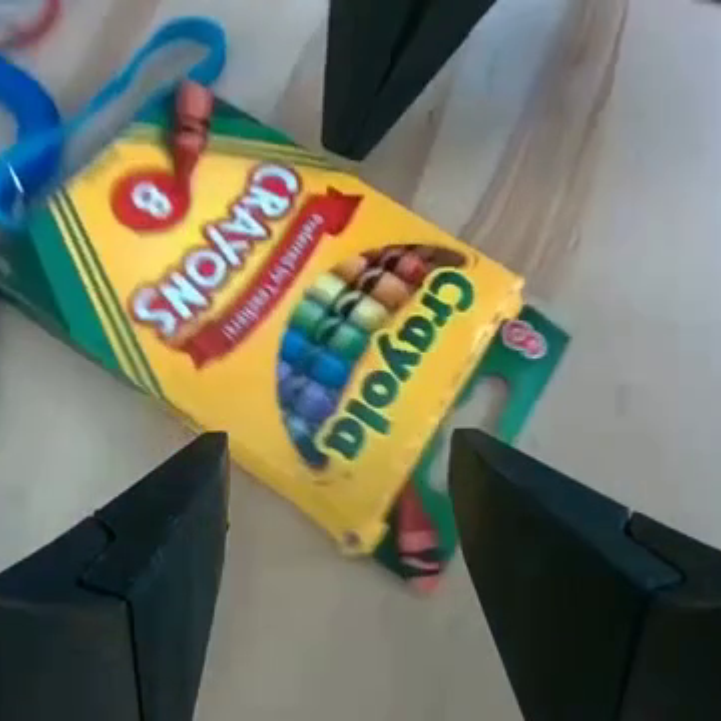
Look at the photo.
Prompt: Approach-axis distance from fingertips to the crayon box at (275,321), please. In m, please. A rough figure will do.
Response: 0.03 m

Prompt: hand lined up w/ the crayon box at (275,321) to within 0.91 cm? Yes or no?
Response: no

